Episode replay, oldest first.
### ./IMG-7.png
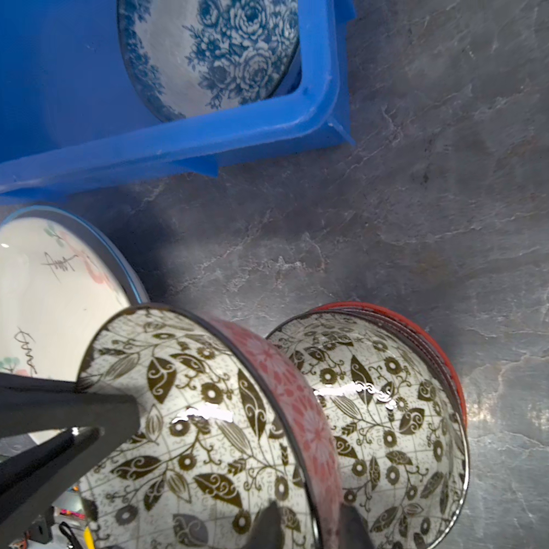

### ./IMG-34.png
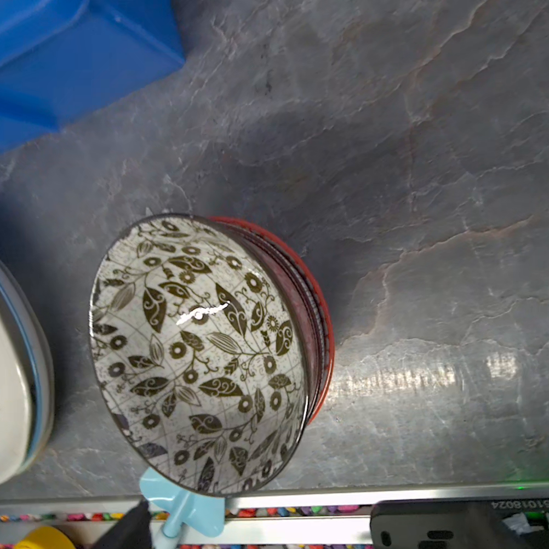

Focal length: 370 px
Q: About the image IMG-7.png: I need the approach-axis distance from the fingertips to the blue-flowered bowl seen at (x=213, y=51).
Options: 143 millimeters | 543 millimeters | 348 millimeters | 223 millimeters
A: 223 millimeters
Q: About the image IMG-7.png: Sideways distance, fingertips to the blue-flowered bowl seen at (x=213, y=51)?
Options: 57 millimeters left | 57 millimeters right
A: 57 millimeters left
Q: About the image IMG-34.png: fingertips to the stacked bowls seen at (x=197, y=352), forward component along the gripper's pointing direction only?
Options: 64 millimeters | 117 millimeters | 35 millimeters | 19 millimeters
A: 117 millimeters
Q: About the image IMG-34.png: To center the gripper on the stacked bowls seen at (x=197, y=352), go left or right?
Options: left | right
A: left
